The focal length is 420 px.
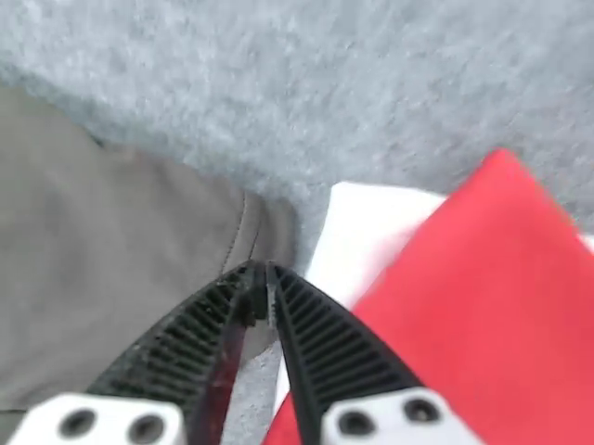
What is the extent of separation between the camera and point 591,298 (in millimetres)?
160

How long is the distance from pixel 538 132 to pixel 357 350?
0.404ft

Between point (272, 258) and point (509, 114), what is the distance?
0.353 feet

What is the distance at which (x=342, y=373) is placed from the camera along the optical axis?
0.290ft

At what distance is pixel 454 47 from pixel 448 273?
8.2 cm

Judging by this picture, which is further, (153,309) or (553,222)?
(153,309)

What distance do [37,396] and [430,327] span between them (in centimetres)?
17.9

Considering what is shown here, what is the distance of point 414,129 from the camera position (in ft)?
0.528

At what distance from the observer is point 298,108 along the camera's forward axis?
0.515 ft

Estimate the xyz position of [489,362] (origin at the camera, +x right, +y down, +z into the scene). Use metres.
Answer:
(0.077, 0.056, 0.165)

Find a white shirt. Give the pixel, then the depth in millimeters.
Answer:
(372, 233), 164 millimeters

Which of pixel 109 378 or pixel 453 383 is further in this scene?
pixel 453 383

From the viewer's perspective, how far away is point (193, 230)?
172 millimetres

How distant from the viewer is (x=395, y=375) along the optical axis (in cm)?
8.7

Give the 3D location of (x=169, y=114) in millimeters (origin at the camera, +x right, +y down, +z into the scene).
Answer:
(-45, -39, 156)

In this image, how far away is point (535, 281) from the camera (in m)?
0.159

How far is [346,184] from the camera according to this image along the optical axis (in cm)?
16.5

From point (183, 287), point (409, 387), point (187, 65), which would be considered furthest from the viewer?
point (183, 287)
